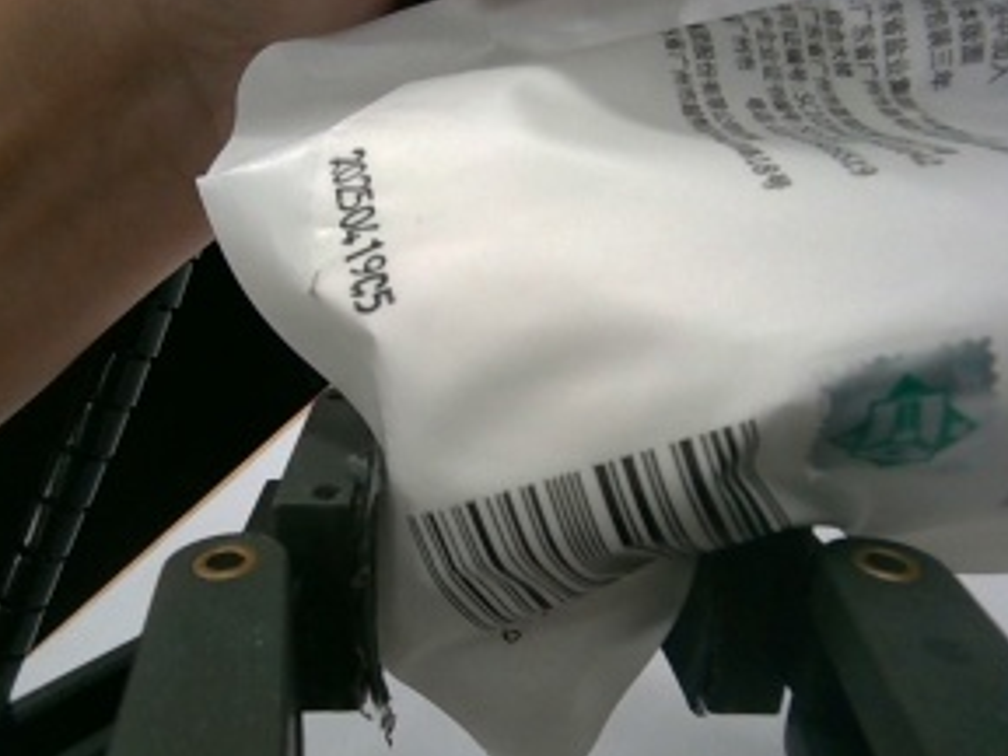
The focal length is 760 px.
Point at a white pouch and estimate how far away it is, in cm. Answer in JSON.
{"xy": [705, 243], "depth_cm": 7.2}
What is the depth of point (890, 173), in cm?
7.2
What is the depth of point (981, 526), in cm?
7.6
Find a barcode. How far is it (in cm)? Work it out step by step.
Position in the image: (540, 540)
Opposite edges: (431, 579), (765, 484)
Span in pixels = sqrt((765 - 431)**2 + (579 - 484)**2) = 347 px
Actual span ~ 3.4 cm
Depth = focal length * actual span / span in pixels = 760 * 3.4 / 347 = 7.4 cm
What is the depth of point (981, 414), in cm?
6.5
